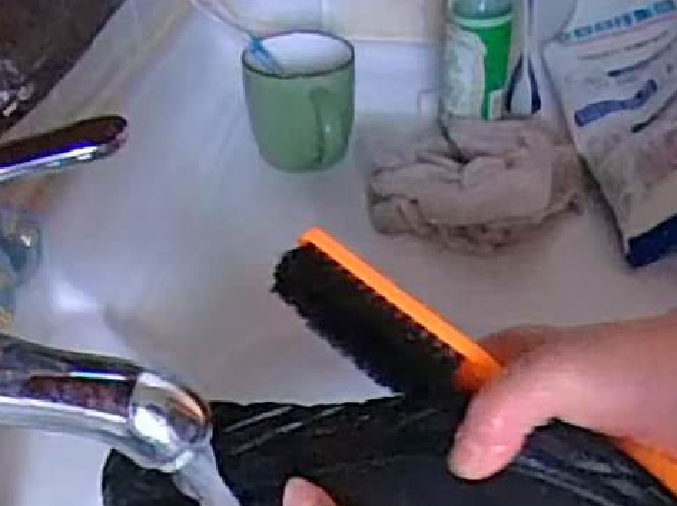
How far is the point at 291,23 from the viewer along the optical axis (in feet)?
2.768

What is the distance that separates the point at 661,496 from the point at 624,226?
0.325 metres

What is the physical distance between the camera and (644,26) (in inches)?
30.15

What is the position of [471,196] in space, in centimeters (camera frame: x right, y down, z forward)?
(8.8, -3.8, 62.3)

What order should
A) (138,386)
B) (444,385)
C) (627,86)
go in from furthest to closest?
(627,86) > (444,385) > (138,386)

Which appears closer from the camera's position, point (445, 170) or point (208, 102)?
point (445, 170)

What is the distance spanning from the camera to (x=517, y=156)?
0.645 meters

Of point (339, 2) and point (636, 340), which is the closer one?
point (636, 340)

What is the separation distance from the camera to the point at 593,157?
27.22 inches

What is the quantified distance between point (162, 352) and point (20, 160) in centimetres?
28.0

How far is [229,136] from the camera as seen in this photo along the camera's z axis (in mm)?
795

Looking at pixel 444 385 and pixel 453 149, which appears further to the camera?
pixel 453 149

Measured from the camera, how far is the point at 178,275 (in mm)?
645

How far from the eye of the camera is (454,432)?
35.0cm

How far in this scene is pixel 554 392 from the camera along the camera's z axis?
0.334 meters

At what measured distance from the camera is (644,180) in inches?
24.75

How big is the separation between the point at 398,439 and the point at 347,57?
1.372ft

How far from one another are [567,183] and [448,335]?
1.117ft

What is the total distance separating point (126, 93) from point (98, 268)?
0.676 ft

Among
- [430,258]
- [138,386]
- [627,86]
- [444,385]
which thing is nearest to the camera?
[138,386]

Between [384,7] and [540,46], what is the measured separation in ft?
0.461

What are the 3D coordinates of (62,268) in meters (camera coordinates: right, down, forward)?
(-0.173, 0.009, 0.584)

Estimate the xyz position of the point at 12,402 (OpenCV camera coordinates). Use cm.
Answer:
(-11.5, 5.2, 33.0)
